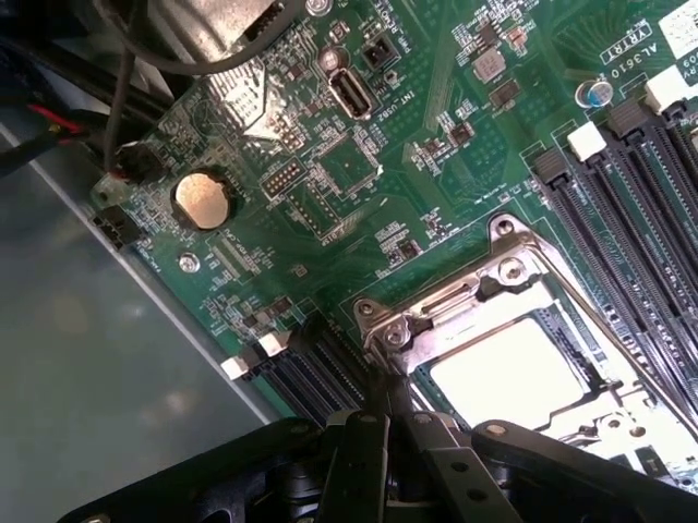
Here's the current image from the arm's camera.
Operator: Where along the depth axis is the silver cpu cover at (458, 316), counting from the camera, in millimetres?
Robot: 144 mm.
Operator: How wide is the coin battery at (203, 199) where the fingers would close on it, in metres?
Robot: 0.020 m.
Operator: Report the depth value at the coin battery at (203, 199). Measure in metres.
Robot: 0.148 m.
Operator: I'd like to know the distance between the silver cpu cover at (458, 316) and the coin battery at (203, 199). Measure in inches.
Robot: 3.8 in.
